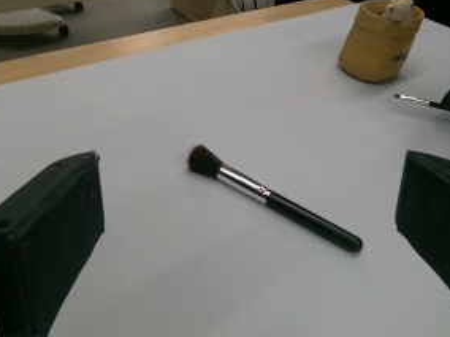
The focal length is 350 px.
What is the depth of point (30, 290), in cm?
6.4
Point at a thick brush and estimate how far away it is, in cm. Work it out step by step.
Location: (270, 196)
Opposite edges: (191, 154), (357, 252)
Apparent span = sqrt((357 - 191)^2 + (252 - 154)^2) = 193 px
True span: about 14.5 cm
Depth = focal length * true span / apparent span = 350 * 14.5 / 193 = 26.3 cm
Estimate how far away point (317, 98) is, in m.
0.390
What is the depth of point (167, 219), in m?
0.256
